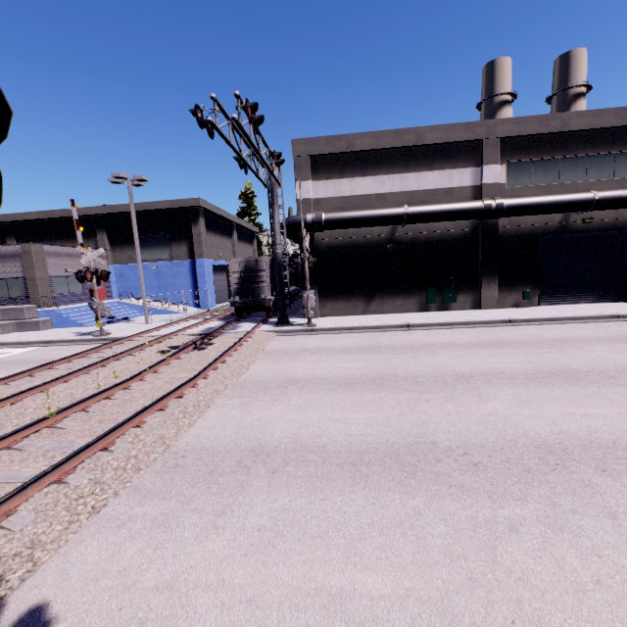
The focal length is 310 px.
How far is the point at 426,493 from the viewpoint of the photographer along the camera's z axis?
4.45m

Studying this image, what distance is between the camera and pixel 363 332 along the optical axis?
52.5ft

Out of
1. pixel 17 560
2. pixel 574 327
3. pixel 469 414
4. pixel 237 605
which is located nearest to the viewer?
pixel 237 605

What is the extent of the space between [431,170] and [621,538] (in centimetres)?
1913

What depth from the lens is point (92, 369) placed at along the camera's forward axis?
449 inches

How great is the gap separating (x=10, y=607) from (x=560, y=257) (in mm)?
24977

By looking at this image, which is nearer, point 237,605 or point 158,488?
point 237,605

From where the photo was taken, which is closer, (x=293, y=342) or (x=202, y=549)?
(x=202, y=549)

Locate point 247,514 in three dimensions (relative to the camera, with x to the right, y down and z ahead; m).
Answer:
(-0.90, 2.73, 4.25)

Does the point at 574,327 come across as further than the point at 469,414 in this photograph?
Yes

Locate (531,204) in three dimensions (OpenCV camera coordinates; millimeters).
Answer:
(11951, -5989, 17188)

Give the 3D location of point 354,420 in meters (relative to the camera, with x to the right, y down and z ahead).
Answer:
(0.87, 2.30, 6.72)

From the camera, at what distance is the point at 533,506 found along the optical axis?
4086 millimetres

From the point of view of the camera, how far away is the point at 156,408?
7.48 m

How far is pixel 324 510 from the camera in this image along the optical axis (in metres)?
4.24

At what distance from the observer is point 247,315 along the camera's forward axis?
23266 mm

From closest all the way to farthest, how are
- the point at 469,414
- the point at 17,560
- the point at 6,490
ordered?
the point at 17,560, the point at 6,490, the point at 469,414

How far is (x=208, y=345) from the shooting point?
47.2ft

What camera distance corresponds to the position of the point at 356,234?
19594 mm

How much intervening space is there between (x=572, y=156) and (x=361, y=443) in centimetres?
2191

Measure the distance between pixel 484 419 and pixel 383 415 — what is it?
202 centimetres

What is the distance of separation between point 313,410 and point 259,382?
2.72 m

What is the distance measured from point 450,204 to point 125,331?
68.0 feet
